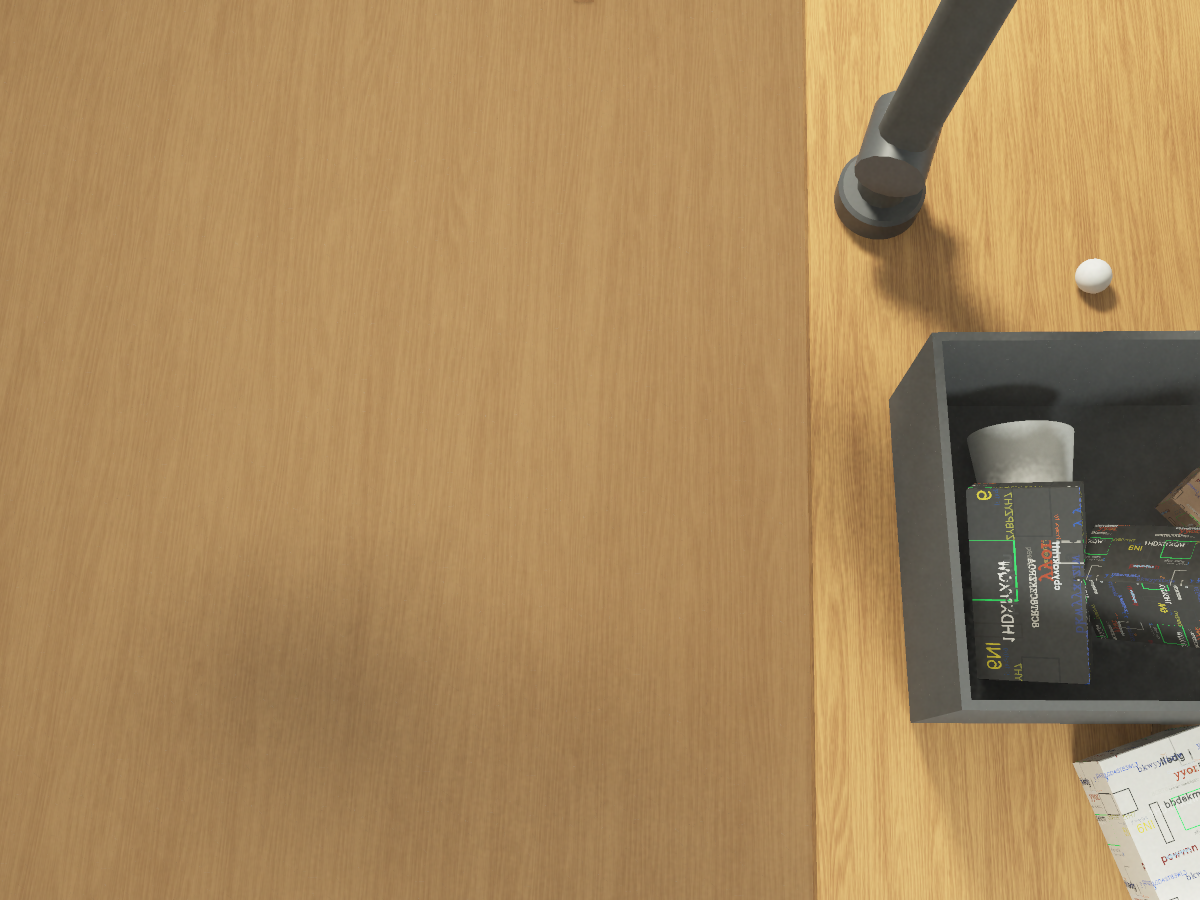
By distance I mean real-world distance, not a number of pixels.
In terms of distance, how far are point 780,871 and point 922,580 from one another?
93.8 centimetres

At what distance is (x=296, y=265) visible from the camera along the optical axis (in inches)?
81.11

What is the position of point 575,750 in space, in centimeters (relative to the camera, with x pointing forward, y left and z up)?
(180.9, 3.8, -47.0)

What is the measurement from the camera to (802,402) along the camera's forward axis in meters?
1.957

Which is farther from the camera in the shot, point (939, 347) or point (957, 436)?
point (957, 436)

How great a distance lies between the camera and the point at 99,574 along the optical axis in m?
1.913

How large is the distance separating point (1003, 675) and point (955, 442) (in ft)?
0.748

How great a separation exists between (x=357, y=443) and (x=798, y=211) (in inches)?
34.41

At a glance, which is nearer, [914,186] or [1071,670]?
[1071,670]

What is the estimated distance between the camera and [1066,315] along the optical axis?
1.122 metres

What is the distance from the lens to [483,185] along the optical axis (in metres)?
2.093

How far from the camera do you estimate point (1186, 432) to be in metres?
1.081

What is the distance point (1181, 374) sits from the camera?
3.310ft

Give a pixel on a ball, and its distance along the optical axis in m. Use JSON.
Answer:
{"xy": [1093, 276], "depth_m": 1.100}

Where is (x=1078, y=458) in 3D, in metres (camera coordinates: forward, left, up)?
(1.077, -0.445, -0.008)

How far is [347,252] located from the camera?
2.064m

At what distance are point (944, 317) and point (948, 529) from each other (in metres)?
0.307

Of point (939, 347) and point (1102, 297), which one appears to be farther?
point (1102, 297)
